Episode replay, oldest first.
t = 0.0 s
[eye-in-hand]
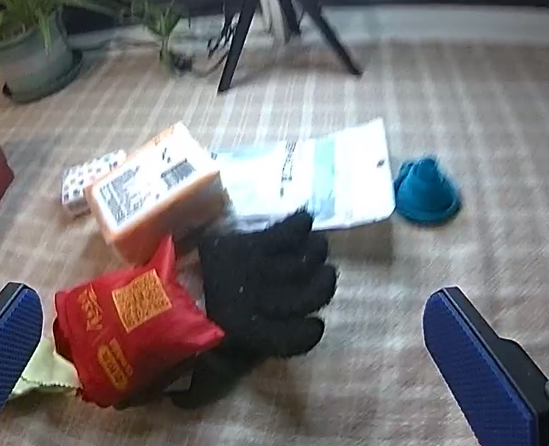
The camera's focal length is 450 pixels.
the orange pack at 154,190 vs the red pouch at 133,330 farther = the orange pack
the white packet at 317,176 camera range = 394 mm
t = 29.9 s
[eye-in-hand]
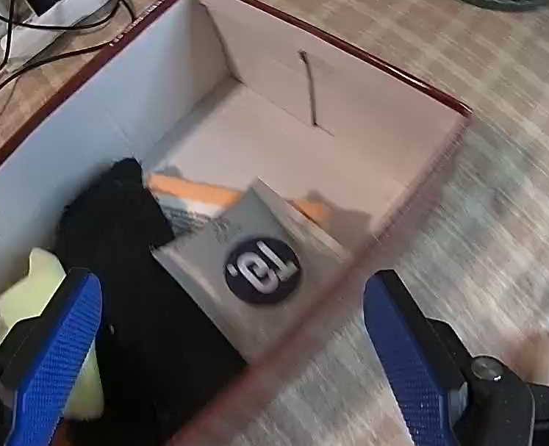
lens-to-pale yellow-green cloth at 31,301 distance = 199 mm
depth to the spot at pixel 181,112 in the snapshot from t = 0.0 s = 541 mm
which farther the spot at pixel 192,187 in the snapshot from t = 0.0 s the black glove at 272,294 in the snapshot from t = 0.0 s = the spot at pixel 192,187 in the snapshot from t = 0.0 s
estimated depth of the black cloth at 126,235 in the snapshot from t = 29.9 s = 222 mm
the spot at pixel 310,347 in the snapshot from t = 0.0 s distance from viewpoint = 268 mm
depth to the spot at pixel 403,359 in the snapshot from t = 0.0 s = 300 mm
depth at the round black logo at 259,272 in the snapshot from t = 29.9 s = 217 mm
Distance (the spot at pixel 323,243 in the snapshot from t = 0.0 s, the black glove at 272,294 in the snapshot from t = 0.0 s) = 52 mm
